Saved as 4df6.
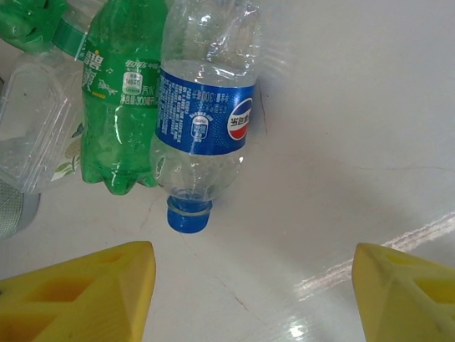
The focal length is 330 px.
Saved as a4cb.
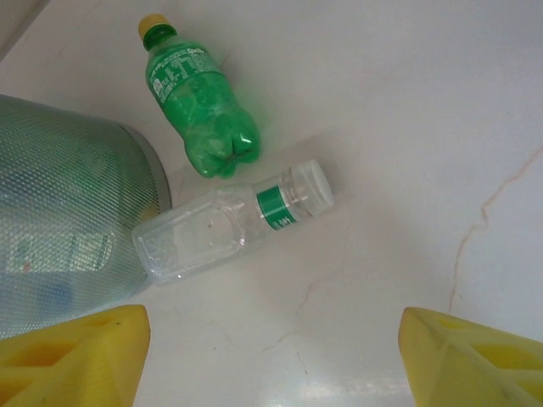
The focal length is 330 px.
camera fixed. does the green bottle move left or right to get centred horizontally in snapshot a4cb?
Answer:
right
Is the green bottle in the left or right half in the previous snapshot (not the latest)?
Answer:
left
